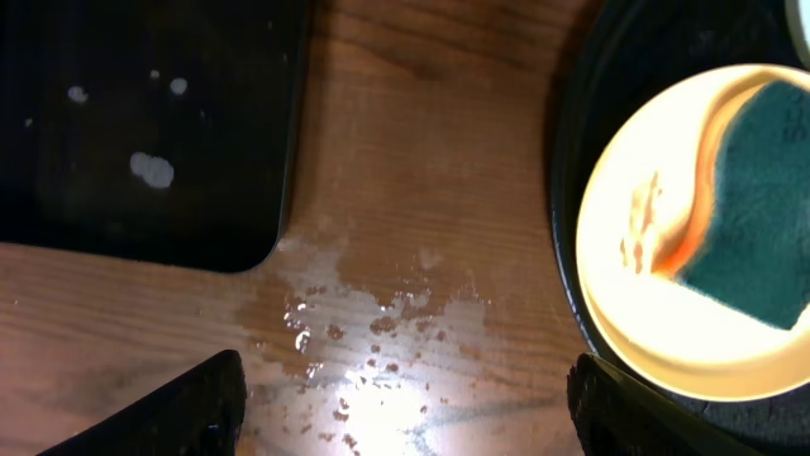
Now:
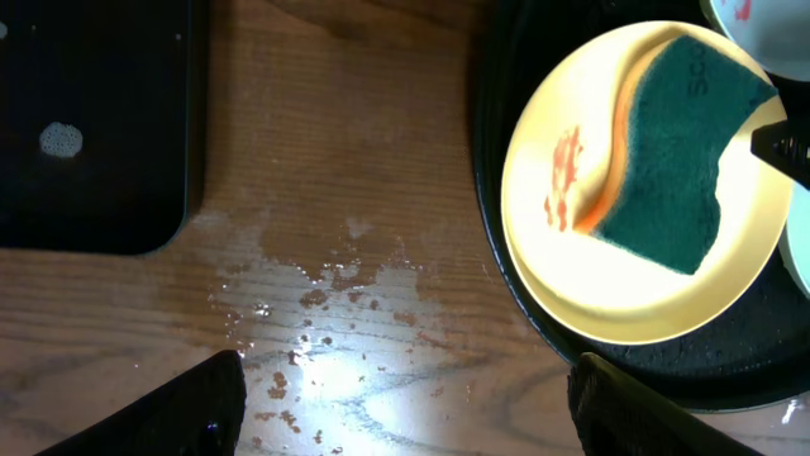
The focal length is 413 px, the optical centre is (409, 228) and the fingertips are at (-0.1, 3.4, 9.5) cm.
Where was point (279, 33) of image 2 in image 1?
[368, 74]
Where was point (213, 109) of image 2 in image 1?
[304, 143]
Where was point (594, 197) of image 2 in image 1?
[675, 241]
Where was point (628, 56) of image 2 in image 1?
[714, 101]
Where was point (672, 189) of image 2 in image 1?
[765, 237]
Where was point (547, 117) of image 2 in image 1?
[627, 158]
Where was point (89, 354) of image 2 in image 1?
[176, 360]
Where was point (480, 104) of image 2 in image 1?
[558, 144]
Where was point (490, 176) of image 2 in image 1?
[565, 215]
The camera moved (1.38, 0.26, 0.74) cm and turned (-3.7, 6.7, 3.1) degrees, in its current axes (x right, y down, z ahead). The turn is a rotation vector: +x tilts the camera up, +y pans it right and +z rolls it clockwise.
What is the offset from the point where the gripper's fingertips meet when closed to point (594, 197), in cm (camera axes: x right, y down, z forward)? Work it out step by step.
Same point in image 1: (675, 241)
Lens distortion: small, but there's too little parallax to triangulate reliably
Depth ≈ 24.8 cm
Right of the camera = (x − centre x) × depth ÷ focal length = (594 − 409) × 24.8 ÷ 413 = 11.1 cm
Down from the camera = (y − centre y) × depth ÷ focal length = (197 − 228) × 24.8 ÷ 413 = -1.9 cm
From the fingertips = (right, down, depth) − fingertips = (11.1, -1.9, 24.8) − (-0.1, 3.4, 9.5) = (11.2, -5.3, 15.3) cm
Is that point where the fingertips would close? no
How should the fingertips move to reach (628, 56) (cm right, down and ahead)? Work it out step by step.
Same point in image 1: (714, 101)
Lens distortion: small, but there's too little parallax to triangulate reliably
Depth ≈ 22.6 cm
Right of the camera ≈ 12.2 cm
Down from the camera ≈ -9.6 cm
From the fingertips = (right, down, depth) − fingertips = (12.2, -9.6, 22.6) − (-0.1, 3.4, 9.5) = (12.3, -13.0, 13.1) cm
Is that point where the fingertips would close? no
